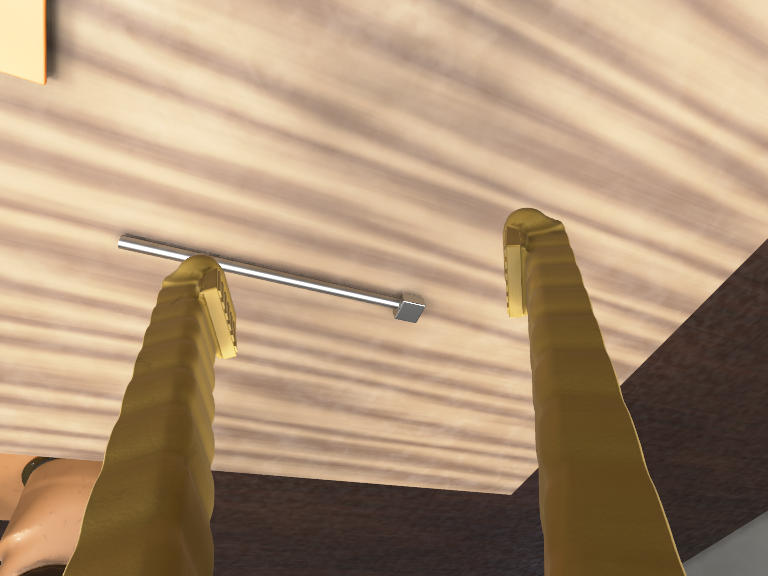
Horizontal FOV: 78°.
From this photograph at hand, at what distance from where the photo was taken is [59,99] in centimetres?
39.0

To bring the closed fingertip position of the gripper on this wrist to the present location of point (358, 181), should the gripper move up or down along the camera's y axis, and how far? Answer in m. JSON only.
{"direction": "up", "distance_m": 0.097}

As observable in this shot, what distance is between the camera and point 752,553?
337.4 cm

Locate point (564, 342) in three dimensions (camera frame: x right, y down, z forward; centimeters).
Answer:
(4.6, 1.4, 12.2)

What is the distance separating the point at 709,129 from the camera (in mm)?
491

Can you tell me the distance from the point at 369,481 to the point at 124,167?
631 mm

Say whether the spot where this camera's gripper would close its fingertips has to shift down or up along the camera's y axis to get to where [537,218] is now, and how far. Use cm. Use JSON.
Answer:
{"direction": "up", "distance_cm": 2.2}

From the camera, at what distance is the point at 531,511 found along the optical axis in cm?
282.6

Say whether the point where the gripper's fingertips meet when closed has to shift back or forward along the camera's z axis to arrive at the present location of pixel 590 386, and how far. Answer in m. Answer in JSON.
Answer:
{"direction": "back", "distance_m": 0.130}

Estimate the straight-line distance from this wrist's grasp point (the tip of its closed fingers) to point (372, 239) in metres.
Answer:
0.287

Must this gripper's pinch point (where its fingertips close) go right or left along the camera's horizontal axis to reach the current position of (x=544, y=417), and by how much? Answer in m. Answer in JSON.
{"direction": "right", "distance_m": 0.042}

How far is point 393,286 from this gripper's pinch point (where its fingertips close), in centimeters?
32.9

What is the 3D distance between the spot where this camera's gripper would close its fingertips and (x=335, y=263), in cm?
30.1

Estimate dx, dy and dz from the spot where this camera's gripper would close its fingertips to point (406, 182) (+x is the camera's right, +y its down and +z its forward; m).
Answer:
(0.031, -0.098, 0.247)

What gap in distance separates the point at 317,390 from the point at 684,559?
441.6 cm

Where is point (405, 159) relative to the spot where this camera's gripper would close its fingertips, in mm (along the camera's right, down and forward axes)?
(30, -117, 231)

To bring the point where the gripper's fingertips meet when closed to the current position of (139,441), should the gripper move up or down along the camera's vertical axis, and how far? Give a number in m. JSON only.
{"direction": "down", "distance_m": 0.043}

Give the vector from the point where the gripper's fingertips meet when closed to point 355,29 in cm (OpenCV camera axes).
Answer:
(-1.5, -20.2, 15.5)

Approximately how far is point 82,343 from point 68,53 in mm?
322

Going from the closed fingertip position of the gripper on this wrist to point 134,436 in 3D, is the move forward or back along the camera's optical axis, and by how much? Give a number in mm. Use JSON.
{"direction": "back", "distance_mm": 125}
